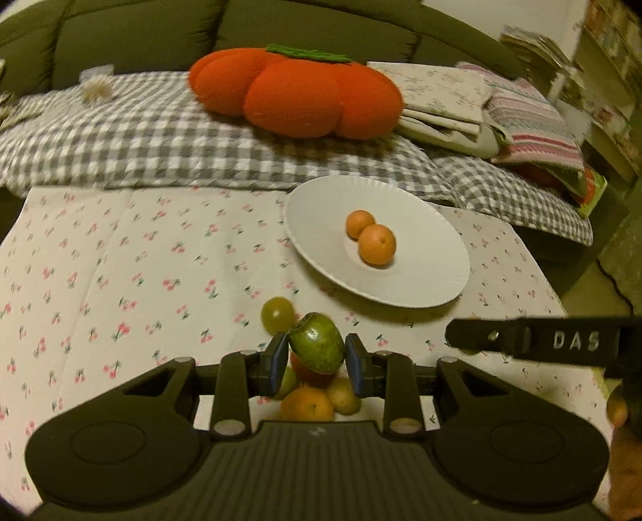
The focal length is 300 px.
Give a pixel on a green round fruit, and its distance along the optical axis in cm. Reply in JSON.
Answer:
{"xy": [277, 313], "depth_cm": 23.4}

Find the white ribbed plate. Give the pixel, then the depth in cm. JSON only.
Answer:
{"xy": [421, 276], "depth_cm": 31.0}

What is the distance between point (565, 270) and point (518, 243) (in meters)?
0.497

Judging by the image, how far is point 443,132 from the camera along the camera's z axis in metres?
0.549

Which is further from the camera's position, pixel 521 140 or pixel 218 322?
pixel 521 140

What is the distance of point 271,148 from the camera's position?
37.9cm

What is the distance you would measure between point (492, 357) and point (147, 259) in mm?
369

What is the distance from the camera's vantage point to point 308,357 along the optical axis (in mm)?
142

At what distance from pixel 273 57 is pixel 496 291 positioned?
45.5 centimetres

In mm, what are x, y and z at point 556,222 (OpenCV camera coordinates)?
(564, -110, 533)

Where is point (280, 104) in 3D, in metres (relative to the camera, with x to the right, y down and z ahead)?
(-0.045, -0.203, 0.327)

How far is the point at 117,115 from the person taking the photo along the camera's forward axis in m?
0.334

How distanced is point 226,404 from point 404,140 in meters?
0.584

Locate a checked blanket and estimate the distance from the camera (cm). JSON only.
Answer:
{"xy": [160, 136], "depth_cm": 33.4}

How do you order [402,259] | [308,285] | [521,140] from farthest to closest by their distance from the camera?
[521,140] → [402,259] → [308,285]

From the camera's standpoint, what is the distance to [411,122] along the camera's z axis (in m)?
0.545

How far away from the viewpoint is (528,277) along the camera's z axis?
1.219 ft

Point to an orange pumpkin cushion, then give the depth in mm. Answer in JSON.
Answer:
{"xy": [297, 90], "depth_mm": 326}

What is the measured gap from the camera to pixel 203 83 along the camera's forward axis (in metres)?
0.333

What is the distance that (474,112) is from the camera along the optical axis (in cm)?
50.6

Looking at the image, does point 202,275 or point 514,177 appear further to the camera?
point 514,177
